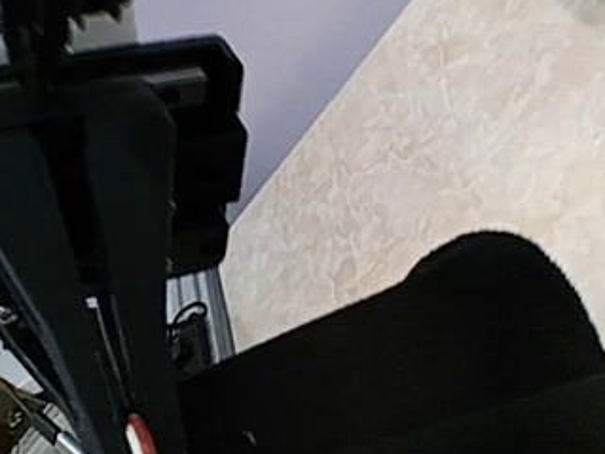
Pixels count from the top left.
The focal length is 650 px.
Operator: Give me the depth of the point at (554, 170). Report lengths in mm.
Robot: 366
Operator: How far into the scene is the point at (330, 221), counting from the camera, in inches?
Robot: 20.7
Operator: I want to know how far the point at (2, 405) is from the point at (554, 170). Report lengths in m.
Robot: 3.884
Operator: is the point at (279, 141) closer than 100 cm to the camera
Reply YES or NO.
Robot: YES
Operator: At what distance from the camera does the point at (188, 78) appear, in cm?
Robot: 15.8
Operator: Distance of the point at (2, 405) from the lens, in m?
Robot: 3.531
